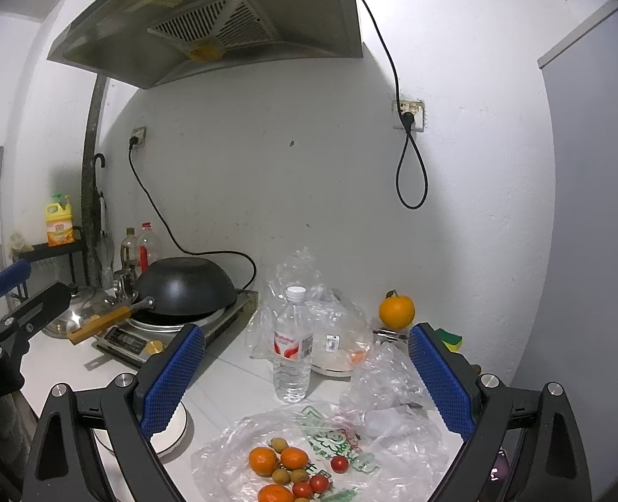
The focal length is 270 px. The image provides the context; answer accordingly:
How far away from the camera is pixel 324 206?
737 millimetres

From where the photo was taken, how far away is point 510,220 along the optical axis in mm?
612

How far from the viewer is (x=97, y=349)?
1.577 ft

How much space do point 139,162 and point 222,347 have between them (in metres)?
0.796

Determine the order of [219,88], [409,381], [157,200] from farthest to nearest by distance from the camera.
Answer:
1. [157,200]
2. [219,88]
3. [409,381]

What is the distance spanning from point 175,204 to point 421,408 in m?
0.929

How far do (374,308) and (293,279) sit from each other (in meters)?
0.293

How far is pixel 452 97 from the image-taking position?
594 mm

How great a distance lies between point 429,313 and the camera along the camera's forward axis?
71.3 cm

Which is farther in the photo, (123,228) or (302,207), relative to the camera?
(123,228)

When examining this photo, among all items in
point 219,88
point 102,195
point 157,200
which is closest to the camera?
point 219,88

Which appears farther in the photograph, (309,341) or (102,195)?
(102,195)

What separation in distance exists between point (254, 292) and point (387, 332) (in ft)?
1.386

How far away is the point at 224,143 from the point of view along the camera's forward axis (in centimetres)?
77.3

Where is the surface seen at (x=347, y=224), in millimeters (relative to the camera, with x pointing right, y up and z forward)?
(108, 73, 730)

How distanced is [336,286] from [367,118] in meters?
0.492

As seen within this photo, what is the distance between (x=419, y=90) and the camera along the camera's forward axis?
0.614 metres

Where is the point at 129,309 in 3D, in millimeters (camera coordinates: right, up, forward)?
(-421, -138, 507)

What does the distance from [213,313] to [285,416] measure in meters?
0.327

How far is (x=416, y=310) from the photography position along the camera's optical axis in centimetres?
72.2

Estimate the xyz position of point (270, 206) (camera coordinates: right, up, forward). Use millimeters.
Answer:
(-113, 131, 773)

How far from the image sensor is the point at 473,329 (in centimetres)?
68.6

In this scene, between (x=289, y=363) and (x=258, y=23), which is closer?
(x=289, y=363)
